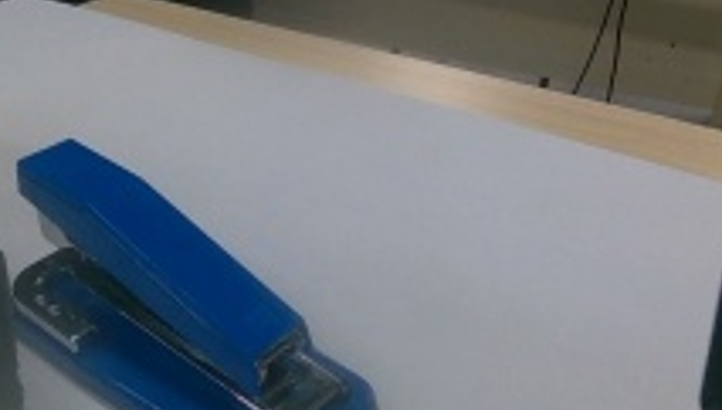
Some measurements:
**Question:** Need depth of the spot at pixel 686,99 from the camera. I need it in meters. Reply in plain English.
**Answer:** 1.405 metres from the camera.

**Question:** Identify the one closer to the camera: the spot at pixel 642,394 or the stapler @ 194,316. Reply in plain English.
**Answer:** It looks like the stapler @ 194,316 is nearer.

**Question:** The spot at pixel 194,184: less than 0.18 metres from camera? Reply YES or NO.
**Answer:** NO

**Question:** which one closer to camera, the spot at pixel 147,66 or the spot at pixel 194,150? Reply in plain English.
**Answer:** The spot at pixel 194,150.

